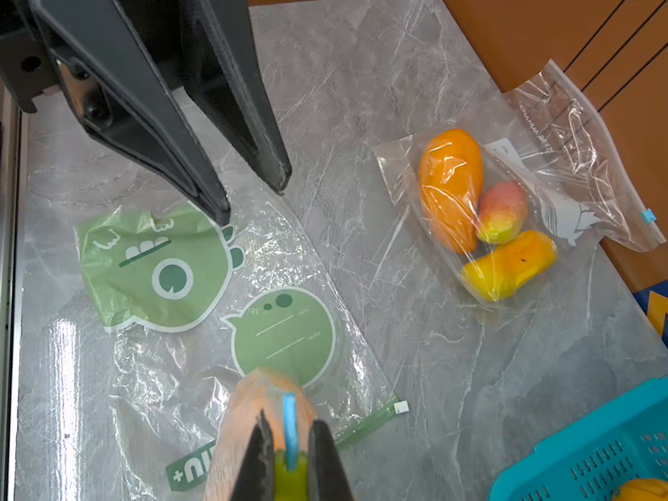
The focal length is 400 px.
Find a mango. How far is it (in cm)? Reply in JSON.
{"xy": [452, 171], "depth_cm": 47.7}
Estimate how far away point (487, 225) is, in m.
0.45
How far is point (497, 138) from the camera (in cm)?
59.0
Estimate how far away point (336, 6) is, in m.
0.70
